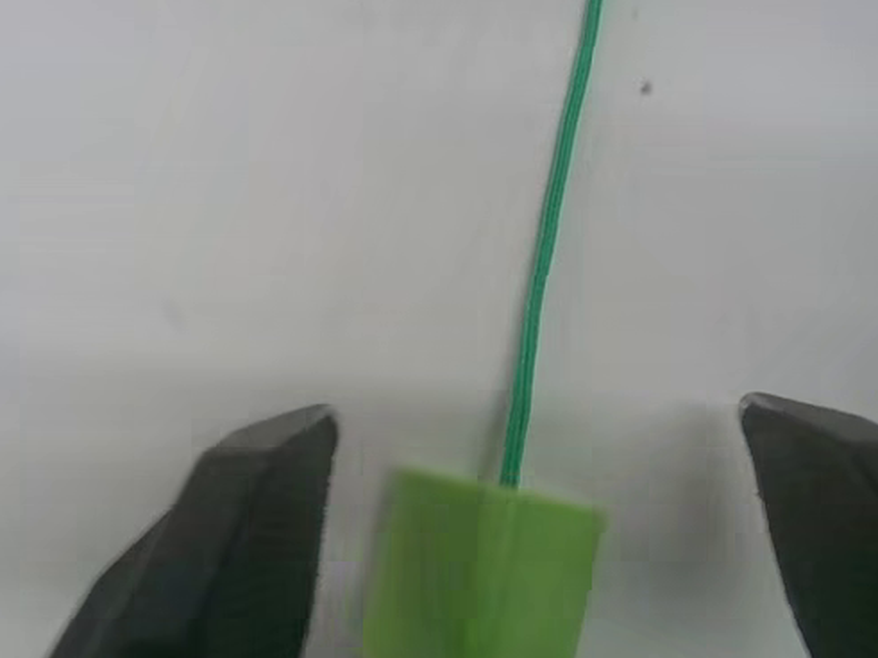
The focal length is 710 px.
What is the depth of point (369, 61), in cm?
11.6
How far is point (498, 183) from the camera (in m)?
0.112
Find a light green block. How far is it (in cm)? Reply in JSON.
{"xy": [483, 571], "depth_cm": 8.5}
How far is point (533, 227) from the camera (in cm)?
11.1
